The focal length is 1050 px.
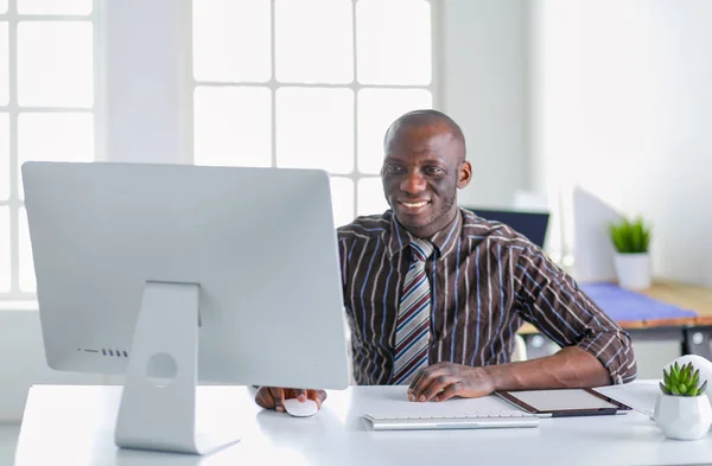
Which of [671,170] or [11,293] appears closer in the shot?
[671,170]

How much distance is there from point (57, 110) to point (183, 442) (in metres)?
3.61

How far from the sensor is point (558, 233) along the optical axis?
4.79 metres

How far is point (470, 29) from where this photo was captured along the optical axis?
505 centimetres

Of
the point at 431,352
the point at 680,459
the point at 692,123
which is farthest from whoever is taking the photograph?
the point at 692,123

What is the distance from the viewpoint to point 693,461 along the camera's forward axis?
1580mm

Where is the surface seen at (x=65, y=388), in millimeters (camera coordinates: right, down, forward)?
(-588, 315, 2135)

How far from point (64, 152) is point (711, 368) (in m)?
3.75

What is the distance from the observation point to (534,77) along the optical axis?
503cm

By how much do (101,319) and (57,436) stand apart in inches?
8.1

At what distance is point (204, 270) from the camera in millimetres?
1640

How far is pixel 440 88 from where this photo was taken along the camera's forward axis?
5.15 m

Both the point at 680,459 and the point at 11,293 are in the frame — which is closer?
the point at 680,459

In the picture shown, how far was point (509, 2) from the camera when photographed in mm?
5086

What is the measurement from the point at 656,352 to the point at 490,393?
2076 millimetres

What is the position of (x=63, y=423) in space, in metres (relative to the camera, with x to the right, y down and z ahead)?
(-0.51, 0.33, 1.82)

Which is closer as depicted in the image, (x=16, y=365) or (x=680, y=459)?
(x=680, y=459)

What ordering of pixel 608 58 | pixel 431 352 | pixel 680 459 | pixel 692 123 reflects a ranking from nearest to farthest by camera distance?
1. pixel 680 459
2. pixel 431 352
3. pixel 692 123
4. pixel 608 58

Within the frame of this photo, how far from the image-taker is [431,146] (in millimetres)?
2256

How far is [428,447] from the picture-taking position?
5.44ft

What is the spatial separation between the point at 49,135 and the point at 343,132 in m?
1.40

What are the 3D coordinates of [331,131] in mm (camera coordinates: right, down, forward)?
(-119, -497, 5129)

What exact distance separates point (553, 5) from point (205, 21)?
1.64 meters
